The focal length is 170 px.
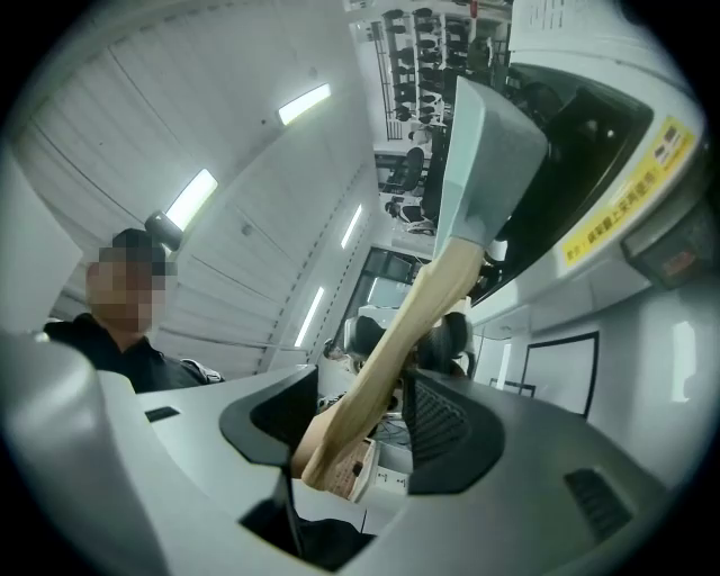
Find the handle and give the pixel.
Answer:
(411,322)

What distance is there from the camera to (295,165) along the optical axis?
2.152 meters

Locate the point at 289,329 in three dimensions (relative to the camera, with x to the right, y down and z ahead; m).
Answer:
(-1.288, 0.792, 2.882)

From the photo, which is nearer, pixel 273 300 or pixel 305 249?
pixel 273 300

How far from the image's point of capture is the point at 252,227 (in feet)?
6.169

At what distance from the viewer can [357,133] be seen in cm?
324.9

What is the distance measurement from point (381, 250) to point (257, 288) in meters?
3.398

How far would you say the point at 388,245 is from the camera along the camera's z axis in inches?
181.18

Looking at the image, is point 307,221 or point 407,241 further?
point 407,241

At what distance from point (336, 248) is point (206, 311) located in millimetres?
2772

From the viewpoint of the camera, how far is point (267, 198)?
193.5 cm

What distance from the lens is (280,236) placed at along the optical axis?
7.806 ft

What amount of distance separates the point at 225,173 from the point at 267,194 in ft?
2.069

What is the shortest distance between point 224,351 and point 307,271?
1.880m

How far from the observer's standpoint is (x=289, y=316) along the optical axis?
2.766 m

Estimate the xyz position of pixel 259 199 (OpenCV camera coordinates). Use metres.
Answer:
(-1.287, -1.082, 1.831)

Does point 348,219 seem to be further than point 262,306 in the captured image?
Yes

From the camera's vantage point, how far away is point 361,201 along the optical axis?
4340mm
